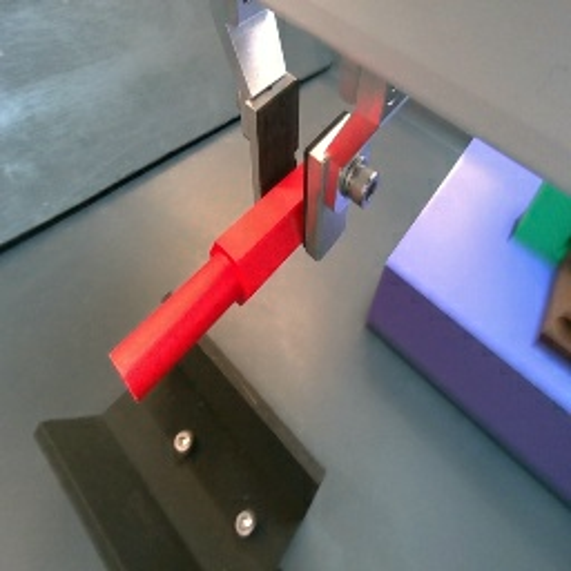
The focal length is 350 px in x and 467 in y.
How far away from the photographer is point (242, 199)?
0.345 meters

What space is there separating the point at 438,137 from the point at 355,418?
351mm

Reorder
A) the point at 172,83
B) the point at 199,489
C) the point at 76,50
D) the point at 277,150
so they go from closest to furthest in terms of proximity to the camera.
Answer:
the point at 277,150 < the point at 199,489 < the point at 76,50 < the point at 172,83

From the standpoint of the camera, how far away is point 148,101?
1.138 ft

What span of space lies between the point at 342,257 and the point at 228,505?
0.622ft

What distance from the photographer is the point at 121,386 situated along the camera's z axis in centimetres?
22.9

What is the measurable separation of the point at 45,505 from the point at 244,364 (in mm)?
129

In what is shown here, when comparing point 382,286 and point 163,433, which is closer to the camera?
point 163,433

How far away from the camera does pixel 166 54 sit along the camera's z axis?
0.363m

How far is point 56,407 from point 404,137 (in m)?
0.435

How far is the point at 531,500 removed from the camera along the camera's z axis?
0.226 metres

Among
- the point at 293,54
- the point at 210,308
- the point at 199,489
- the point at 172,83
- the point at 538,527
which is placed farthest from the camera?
the point at 293,54

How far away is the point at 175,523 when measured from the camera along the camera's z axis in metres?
0.186

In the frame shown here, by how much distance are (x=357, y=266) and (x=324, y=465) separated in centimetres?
14.5

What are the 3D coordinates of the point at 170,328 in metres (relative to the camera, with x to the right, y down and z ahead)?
(-0.037, 0.011, 0.119)

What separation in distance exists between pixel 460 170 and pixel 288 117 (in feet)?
0.801

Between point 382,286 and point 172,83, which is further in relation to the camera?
point 172,83

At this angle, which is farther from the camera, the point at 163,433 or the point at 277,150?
the point at 163,433

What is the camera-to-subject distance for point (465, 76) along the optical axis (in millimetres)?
61

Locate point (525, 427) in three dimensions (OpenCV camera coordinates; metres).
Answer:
(0.159, 0.069, 0.223)

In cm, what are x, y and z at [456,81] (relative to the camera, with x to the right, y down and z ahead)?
(3.2, -2.8, 6.2)

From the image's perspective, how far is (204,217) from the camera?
32.4 centimetres

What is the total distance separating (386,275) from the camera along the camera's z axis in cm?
24.9
